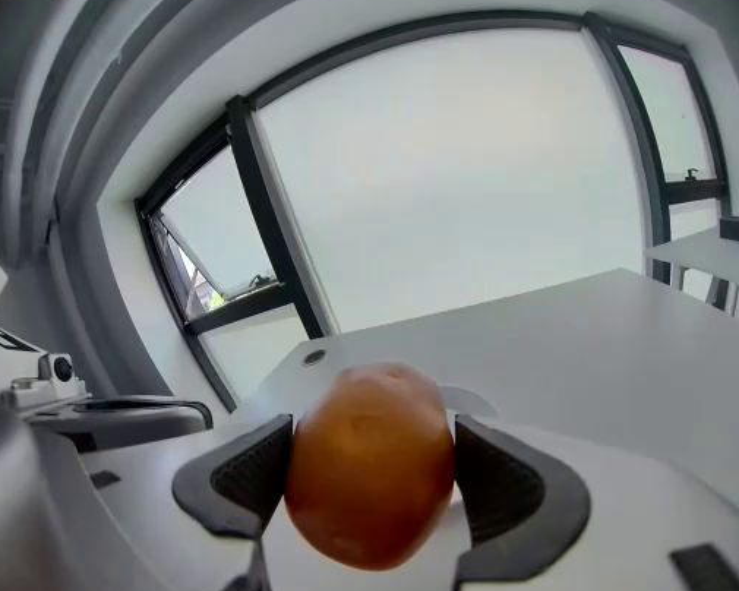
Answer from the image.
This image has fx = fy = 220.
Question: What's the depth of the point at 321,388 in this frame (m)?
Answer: 0.367 m

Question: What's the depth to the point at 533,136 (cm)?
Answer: 60.5 cm

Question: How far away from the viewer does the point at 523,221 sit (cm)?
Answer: 71.1 cm

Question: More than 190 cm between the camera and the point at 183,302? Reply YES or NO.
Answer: NO

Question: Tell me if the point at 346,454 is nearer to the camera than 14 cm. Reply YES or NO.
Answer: YES

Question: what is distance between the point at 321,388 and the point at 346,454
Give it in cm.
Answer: 32.1 cm

